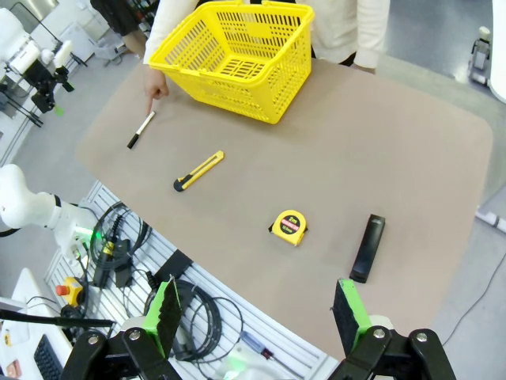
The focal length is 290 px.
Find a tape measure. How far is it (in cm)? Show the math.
Pixel: (290, 226)
Edges: (282, 239), (297, 212)
Span in the image = √((297 − 282)² + (239 − 212)²) = 31 px
Real span ≈ 5.8 cm
Distance from the camera = focal length × real span ÷ span in the image = 290 × 5.8 ÷ 31 = 54.3 cm
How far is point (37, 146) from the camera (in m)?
2.852
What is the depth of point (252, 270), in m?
0.550
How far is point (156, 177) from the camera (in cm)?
72.3
